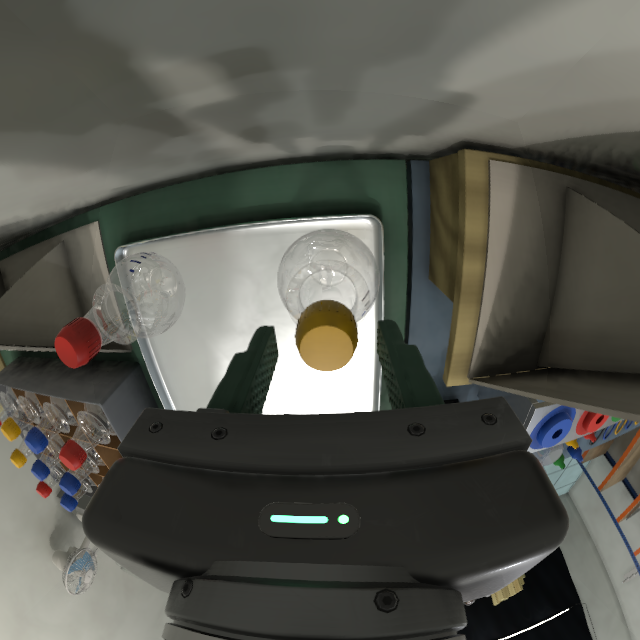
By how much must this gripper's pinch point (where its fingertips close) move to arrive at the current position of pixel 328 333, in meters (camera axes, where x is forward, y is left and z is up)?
(-0.014, -0.001, 0.003)

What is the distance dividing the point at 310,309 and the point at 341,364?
3.6cm

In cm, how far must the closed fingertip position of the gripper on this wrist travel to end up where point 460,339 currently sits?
13.6

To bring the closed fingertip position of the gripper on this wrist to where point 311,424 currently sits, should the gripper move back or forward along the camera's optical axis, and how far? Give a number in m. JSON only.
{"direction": "back", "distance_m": 0.092}

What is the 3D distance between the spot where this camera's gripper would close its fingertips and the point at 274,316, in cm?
18.1

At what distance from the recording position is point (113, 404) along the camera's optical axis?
1.008 ft

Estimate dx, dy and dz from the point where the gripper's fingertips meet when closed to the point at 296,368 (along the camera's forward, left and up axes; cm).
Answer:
(20.1, 3.3, -5.1)

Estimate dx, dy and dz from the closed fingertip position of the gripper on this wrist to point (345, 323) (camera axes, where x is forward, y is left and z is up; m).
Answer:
(-0.010, -0.010, 0.009)

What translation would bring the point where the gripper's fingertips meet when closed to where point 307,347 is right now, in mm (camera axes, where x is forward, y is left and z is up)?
(-10, 10, -4)

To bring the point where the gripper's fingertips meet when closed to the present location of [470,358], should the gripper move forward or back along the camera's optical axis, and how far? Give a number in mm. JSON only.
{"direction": "forward", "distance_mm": 77}

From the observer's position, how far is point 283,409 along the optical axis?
394 mm

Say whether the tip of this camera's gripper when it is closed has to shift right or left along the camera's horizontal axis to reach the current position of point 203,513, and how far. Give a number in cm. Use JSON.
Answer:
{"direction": "left", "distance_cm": 2.7}

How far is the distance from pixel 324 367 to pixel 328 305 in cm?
3.4

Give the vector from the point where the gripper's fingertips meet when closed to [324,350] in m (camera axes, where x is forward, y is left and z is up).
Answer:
(-0.009, 0.001, -0.006)

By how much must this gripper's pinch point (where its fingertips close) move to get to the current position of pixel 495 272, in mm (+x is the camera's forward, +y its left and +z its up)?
(40, -137, 48)

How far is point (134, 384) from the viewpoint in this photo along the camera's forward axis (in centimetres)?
35.9

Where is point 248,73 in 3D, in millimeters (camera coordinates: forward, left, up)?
(67, 22, 77)

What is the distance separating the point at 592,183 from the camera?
0.527 ft

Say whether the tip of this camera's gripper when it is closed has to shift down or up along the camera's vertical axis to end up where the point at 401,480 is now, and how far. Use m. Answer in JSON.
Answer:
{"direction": "down", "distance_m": 0.023}

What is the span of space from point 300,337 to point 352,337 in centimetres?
2.7
